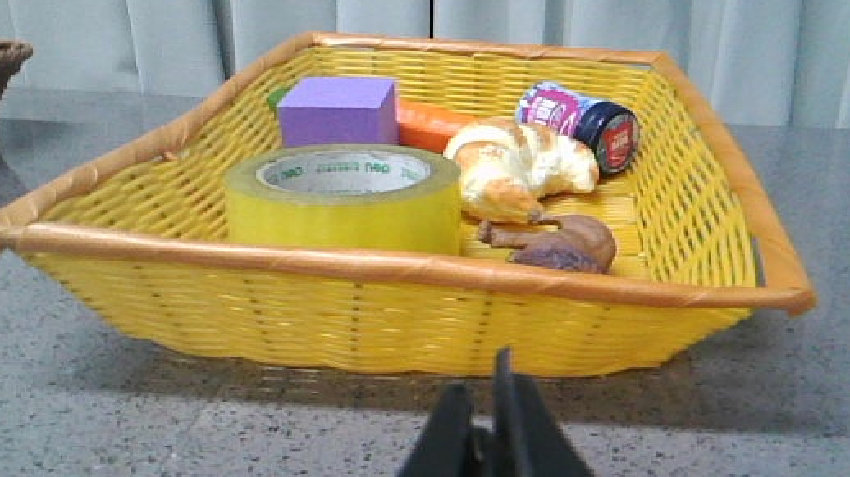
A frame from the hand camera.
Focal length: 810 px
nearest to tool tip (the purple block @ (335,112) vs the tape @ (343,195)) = The tape.
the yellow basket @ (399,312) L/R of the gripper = Left.
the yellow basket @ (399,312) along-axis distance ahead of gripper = 6.2 in.
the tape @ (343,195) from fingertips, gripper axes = 2.4 in to the left, 1.6 in down, 9.0 in forward.
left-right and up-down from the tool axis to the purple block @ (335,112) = 3.4 in to the left, 1.3 in down.
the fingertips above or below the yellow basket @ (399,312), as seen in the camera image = Below.
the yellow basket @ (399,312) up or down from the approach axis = Down.
